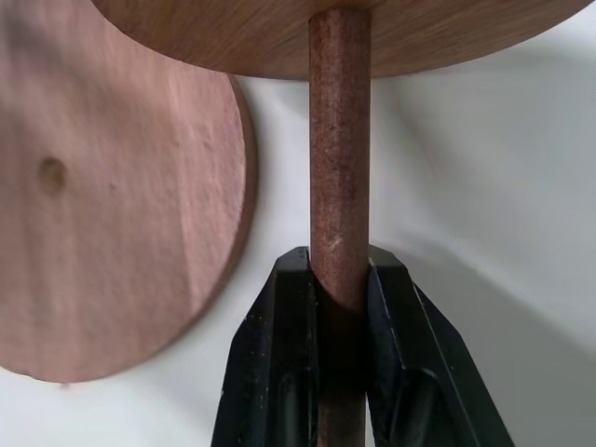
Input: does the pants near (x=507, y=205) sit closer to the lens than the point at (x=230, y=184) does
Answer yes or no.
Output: I can't tell, because I don't see any pants.
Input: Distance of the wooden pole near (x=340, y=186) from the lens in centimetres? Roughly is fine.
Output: Approximately 7 cm.
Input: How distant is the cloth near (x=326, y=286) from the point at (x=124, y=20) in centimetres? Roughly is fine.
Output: I can't spot any cloth.
